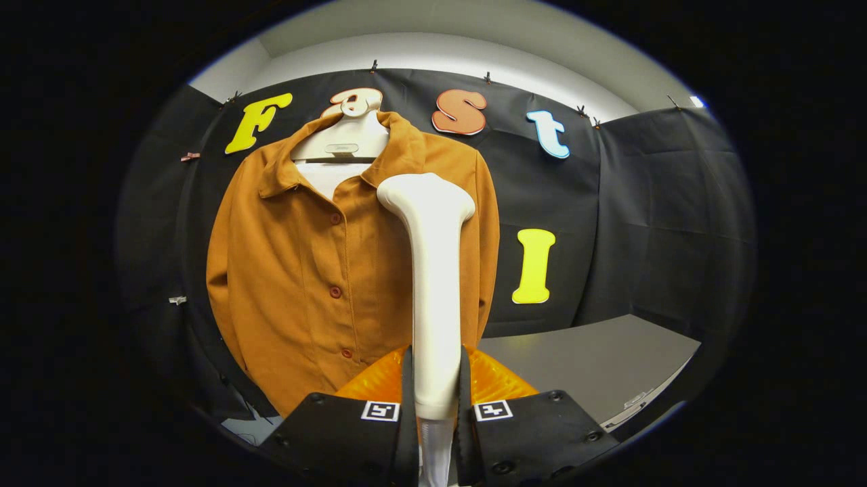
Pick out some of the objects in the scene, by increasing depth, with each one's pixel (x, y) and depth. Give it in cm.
1. brown button-up jacket: [308, 289], 22.9 cm
2. white clothes hanger: [358, 136], 25.2 cm
3. yellow letter: [355, 97], 56.3 cm
4. orange letter: [458, 112], 63.9 cm
5. blue and white letter: [547, 128], 69.0 cm
6. yellow letter: [536, 243], 73.3 cm

